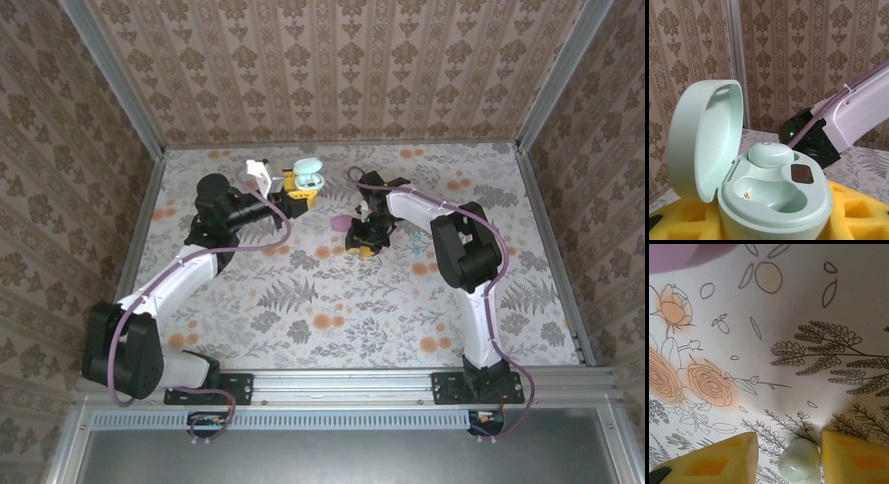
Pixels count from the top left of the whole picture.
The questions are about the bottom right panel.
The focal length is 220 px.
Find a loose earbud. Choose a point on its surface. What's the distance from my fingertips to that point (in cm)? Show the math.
Where the fingertips would meet: pixel (789, 441), depth ≈ 9.3 cm
Loose earbud: pixel (799, 462), depth ≈ 9.0 cm
Ahead = object depth - fingertip depth = 9.0 - 9.3 = -0.3 cm
Right of the fingertips ≈ 0.4 cm
Down from the fingertips ≈ 0.8 cm
Total distance = √(ahead² + right² + down²) = √((-0.3)² + 0.4² + 0.8²) = 0.9 cm
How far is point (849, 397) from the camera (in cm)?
7.6
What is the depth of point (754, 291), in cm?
6.9
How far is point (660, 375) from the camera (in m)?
0.121
